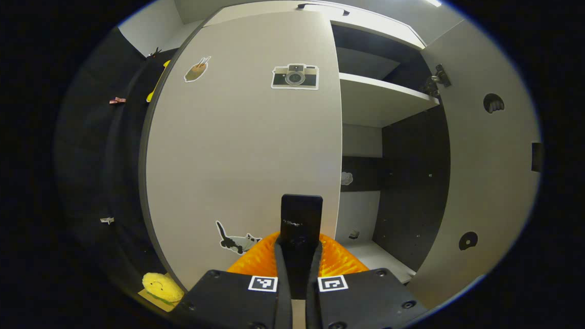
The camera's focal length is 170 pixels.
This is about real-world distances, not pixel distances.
Query: Please determine how far apart pixel (300, 85) and pixel (390, 240) are. Round it.
Result: 48 cm
Query: So how far away from us is pixel (354, 209) in this picture? Round it.
Result: 45 cm
Query: What's the range from the camera to the black handle at (301, 224)? Round it.
Result: 11 cm
Query: If I'm looking through this camera, how far away is pixel (282, 54)? Round it.
Result: 16 cm
Query: Which is at less depth: pixel (300, 85) or pixel (390, 240)?
Result: pixel (300, 85)
